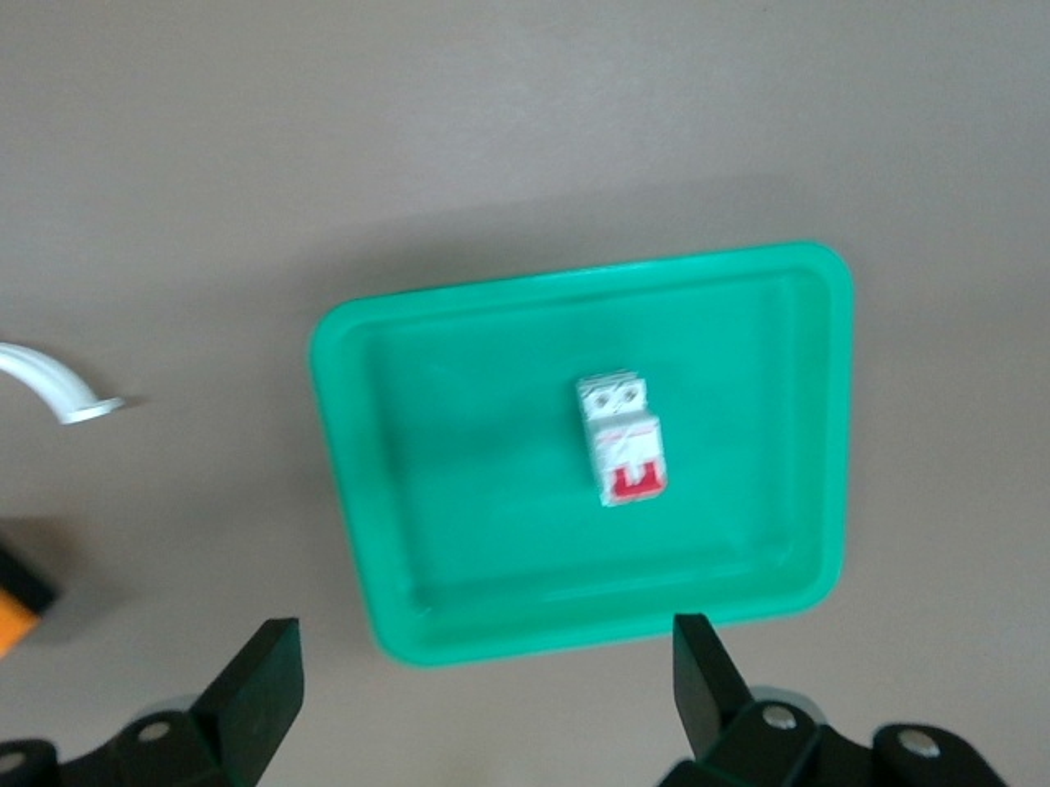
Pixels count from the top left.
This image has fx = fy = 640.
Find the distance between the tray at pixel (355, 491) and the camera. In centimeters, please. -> 40.9
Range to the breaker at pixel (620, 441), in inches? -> 14.3
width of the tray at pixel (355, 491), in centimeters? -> 33.6
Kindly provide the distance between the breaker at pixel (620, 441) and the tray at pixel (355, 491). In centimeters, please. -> 17.4
